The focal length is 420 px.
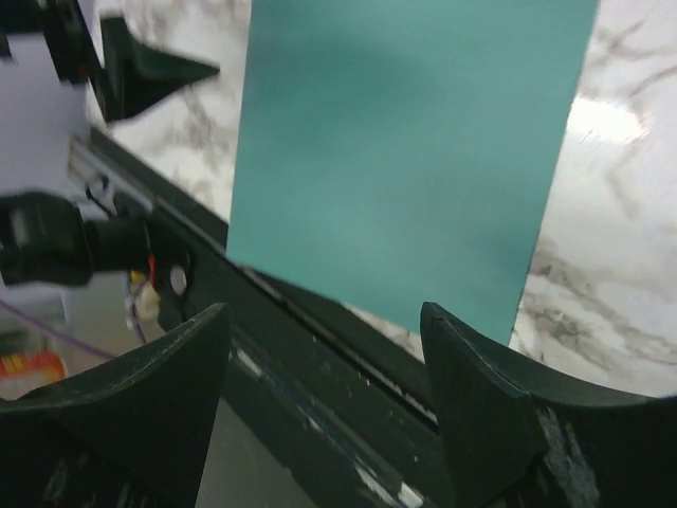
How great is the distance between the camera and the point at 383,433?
0.29 m

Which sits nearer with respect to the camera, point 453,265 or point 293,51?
point 453,265

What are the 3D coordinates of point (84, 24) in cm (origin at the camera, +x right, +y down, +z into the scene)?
(-14.2, -12.8, 22.7)

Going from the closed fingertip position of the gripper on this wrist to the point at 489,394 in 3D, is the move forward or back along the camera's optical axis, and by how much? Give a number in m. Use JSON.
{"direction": "back", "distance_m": 0.070}

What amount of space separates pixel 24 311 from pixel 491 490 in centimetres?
82.6

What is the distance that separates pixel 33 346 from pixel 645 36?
0.91m

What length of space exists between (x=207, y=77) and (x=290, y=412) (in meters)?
0.27

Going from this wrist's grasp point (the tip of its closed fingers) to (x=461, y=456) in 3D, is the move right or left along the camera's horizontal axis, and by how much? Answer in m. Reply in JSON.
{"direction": "right", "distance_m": 0.035}

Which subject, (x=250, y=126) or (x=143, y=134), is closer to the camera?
(x=250, y=126)

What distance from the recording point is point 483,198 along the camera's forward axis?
228 mm

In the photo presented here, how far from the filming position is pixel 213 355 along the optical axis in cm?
12.4

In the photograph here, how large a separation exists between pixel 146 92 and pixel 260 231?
0.14 meters

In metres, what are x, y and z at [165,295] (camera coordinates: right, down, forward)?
(-0.198, 0.045, 0.467)

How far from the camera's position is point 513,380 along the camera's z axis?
0.08m

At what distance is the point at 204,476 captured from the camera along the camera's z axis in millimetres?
443

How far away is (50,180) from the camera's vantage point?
2.126 feet

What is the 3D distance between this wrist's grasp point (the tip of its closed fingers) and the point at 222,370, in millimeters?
40

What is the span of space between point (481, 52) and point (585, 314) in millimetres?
147

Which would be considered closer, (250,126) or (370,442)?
(370,442)

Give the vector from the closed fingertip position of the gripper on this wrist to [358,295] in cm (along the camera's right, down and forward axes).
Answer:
(1.8, 0.8, 14.3)

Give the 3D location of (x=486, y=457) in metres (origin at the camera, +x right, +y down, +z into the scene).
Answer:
(0.029, 0.040, 0.081)

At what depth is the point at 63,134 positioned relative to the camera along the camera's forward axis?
63.1 cm

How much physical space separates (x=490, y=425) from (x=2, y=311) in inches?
32.32

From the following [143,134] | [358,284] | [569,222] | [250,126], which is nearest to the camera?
[569,222]

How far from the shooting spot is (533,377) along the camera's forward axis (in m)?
0.08

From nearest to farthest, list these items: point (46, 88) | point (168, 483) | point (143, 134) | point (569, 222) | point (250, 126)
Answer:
point (168, 483)
point (569, 222)
point (250, 126)
point (143, 134)
point (46, 88)

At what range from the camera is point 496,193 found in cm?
22.3
